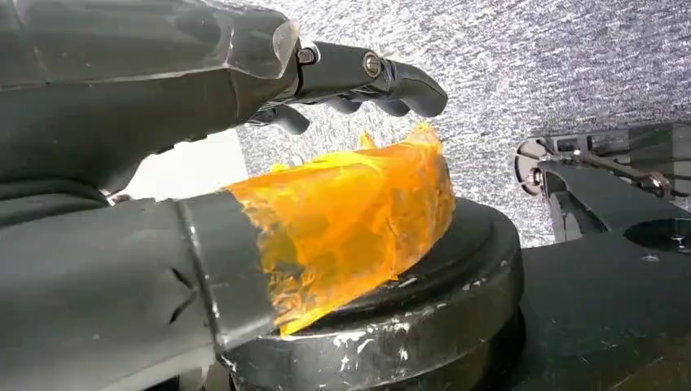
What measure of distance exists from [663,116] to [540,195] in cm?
17.2

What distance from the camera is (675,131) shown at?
40.5 cm

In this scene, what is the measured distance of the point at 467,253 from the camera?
9.4cm

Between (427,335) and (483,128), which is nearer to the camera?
(427,335)

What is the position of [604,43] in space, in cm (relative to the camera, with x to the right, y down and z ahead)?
(31.9, -19.4, 43.5)

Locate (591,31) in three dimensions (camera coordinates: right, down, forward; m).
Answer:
(0.306, -0.212, 0.440)

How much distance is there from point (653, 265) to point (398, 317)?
0.135 meters

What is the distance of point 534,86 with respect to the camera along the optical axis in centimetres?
50.3

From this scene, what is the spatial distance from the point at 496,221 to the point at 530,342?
0.039 m

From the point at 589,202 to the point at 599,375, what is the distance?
0.635 feet

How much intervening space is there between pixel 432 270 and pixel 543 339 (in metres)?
0.052

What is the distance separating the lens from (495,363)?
0.098 meters

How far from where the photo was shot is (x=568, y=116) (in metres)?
0.485

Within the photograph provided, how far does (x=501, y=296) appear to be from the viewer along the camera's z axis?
90mm

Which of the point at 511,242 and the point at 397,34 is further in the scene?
the point at 397,34

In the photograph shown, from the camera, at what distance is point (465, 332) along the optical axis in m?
0.084

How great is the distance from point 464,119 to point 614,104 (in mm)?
210

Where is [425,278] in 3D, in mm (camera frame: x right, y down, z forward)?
(18, 20, 86)

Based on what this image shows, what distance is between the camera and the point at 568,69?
46.9cm

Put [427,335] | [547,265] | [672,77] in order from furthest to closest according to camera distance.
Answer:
[672,77], [547,265], [427,335]

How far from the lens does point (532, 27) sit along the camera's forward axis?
0.484 meters

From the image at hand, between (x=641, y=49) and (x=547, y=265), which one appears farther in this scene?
(x=641, y=49)

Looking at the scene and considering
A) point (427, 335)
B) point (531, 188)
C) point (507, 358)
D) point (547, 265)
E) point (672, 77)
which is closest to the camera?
point (427, 335)
